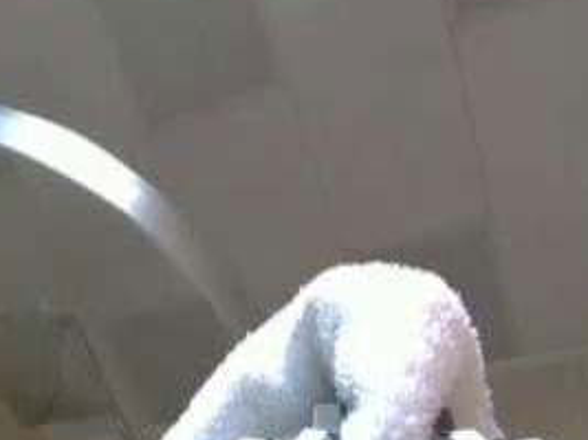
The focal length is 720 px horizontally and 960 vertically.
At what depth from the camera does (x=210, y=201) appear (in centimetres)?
150.1

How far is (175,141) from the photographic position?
145.3cm

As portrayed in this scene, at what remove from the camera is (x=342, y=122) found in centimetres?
136.2

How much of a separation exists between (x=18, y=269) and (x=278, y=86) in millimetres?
725

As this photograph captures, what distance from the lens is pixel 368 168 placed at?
139.3cm

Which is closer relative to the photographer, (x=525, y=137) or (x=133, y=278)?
(x=525, y=137)

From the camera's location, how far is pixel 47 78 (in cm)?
145.0

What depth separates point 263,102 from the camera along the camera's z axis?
1377 mm

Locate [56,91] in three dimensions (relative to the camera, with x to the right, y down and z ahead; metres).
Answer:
(-0.471, -0.195, 1.459)

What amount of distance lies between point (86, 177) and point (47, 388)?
0.524 metres

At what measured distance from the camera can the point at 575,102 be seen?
1250 mm

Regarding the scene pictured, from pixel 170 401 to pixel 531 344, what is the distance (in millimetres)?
838

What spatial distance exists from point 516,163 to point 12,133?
2.845 feet

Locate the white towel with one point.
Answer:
(368, 364)

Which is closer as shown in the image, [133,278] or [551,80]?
[551,80]

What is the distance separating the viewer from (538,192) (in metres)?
1.343

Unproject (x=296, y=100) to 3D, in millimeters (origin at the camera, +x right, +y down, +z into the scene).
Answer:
(7, -172, 1359)
